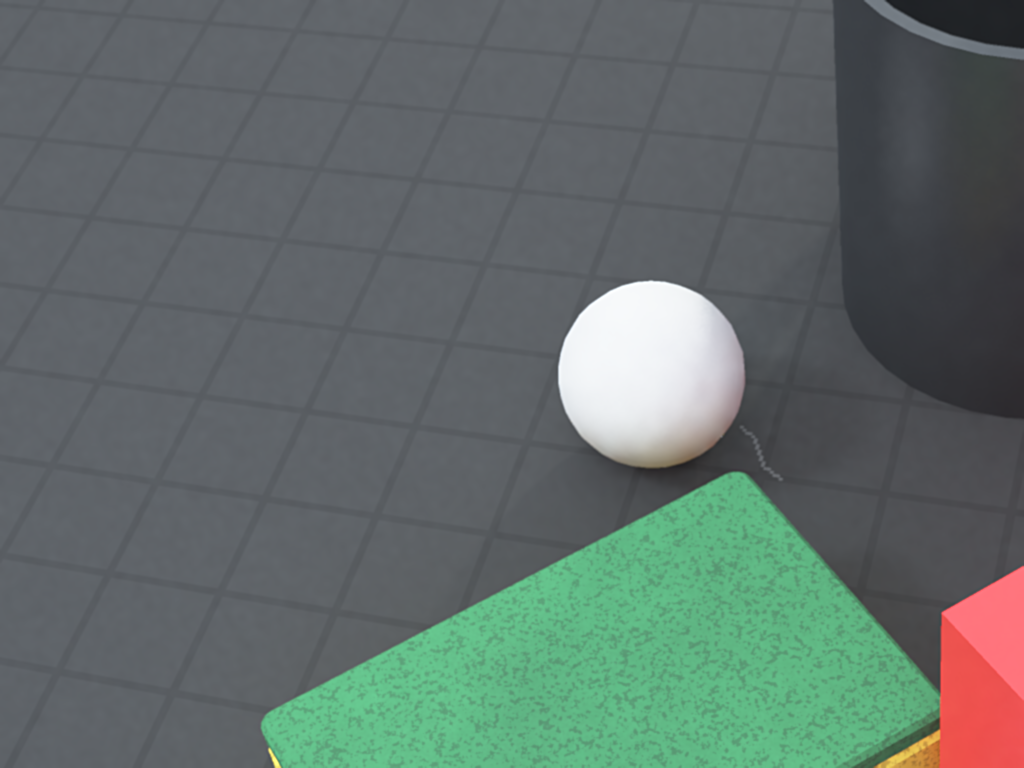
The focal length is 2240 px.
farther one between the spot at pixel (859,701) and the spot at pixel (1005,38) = The spot at pixel (1005,38)
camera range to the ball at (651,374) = 459 mm
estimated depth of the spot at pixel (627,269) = 531 mm
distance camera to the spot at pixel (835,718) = 400 mm
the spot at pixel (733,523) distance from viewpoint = 434 mm
